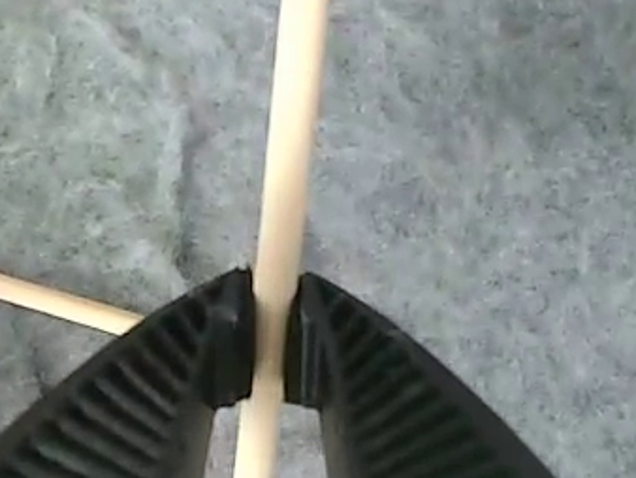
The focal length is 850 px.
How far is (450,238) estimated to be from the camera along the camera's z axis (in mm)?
183

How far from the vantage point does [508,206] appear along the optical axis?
7.07 inches

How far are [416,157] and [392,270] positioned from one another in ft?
0.08

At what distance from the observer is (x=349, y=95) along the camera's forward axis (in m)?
0.18

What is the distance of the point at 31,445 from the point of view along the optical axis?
95 mm

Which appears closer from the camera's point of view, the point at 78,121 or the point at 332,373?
the point at 332,373

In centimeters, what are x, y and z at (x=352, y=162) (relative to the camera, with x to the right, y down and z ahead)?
(0.8, -1.7, 18.4)

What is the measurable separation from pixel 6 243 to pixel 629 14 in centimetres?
14.9

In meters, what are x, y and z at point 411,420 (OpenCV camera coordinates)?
(0.011, 0.021, 0.102)

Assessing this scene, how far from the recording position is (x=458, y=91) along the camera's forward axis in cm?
17.8

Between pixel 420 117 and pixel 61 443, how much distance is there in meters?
0.11

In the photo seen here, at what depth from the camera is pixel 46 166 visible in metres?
0.20

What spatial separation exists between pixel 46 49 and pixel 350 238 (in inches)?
3.28

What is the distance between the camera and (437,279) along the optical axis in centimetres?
18.4

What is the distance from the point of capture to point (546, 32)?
173 mm

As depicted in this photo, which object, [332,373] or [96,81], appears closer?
[332,373]

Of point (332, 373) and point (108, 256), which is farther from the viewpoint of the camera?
point (108, 256)

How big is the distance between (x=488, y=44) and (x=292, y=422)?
9.4cm

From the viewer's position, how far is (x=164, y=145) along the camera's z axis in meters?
0.19

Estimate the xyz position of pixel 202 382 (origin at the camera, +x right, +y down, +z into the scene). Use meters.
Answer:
(-0.015, 0.018, 0.112)

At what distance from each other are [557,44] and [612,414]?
3.09 inches
